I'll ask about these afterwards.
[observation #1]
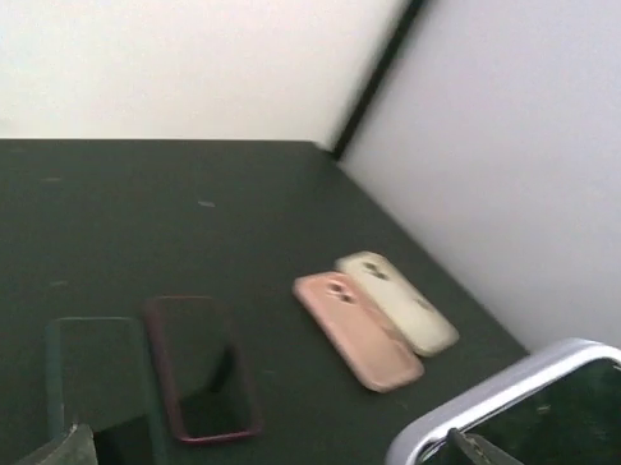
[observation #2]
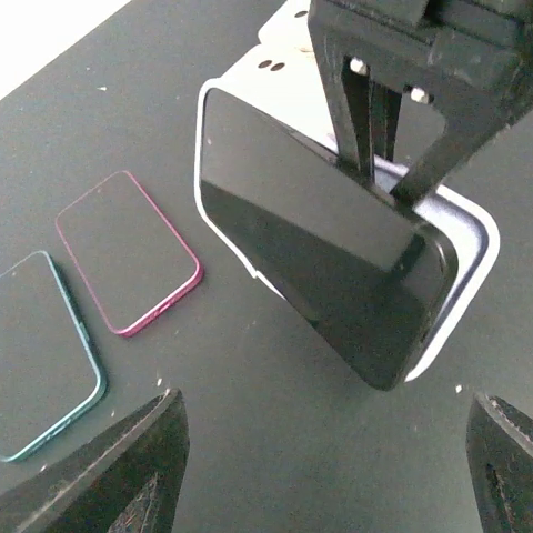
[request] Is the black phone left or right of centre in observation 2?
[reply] right
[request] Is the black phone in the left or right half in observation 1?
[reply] left
